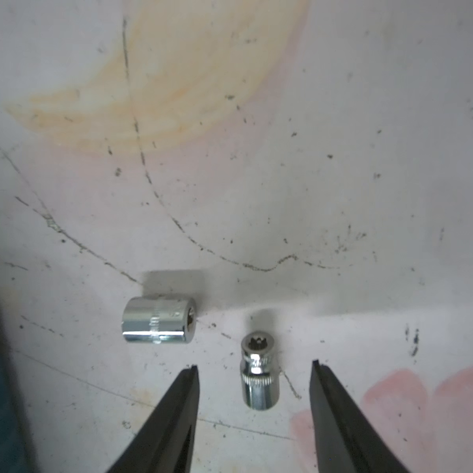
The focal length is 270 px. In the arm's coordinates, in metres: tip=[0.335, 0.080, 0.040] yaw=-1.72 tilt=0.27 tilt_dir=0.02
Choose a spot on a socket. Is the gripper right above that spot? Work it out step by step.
Socket: at (257, 377)
Spot straight below the gripper: (254, 357)
Error right in the picture: about 0.002 m
Error up in the picture: about -0.008 m
Picture right, in the arm's axes = (cos(yaw), sin(yaw)) = (cos(-1.72), sin(-1.72)) = (-0.149, -0.989)
Picture up, in the arm's axes = (-sin(yaw), cos(yaw)) = (0.989, -0.149)
Move = error right * picture right + error up * picture up = 0.002 * (-0.149, -0.989) + (-0.008) * (0.989, -0.149) = (-0.008, -0.001) m
Target = tip + move = (0.335, 0.080) + (-0.008, -0.001) = (0.327, 0.079) m
Length of the move = sqrt((-0.008)^2 + (-0.001)^2) = 0.008 m
Lined up (within 0.02 m)? 0.008 < 0.02, so yes
